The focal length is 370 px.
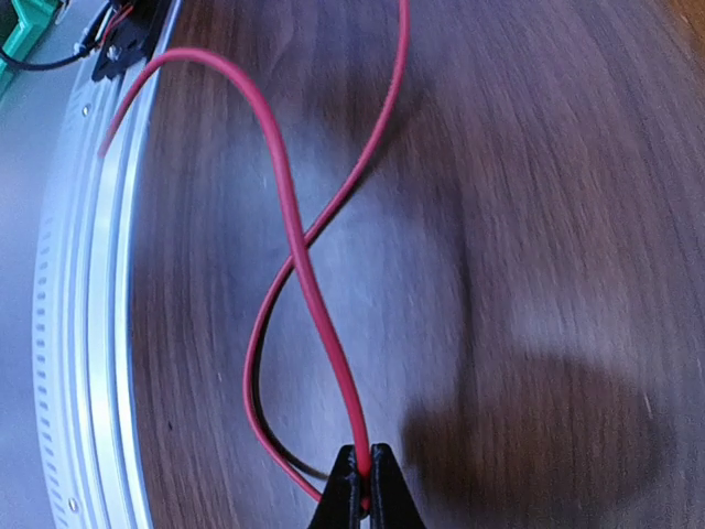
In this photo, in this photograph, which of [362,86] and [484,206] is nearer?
[484,206]

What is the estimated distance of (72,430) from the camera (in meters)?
0.168

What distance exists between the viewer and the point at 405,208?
12.3 centimetres

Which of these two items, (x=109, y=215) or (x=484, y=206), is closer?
(x=484, y=206)

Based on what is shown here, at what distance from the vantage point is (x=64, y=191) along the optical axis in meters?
0.207

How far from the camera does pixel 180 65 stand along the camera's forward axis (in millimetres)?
184

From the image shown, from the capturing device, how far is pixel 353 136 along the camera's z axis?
0.443 ft

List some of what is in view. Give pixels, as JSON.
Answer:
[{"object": "red wire", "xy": [297, 256]}]

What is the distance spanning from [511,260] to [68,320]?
0.239 meters

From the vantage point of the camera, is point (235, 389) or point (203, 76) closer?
point (235, 389)

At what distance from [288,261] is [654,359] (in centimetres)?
13.0

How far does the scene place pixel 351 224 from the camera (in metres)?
0.129

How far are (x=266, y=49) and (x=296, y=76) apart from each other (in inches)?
1.25

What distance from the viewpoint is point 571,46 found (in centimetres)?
11.2

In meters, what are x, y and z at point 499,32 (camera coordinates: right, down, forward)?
(0.057, -0.092, 0.122)

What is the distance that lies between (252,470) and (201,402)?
0.035 meters

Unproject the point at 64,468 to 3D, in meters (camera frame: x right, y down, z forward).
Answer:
(-0.195, 0.137, 0.167)

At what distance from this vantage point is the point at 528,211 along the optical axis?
0.110m
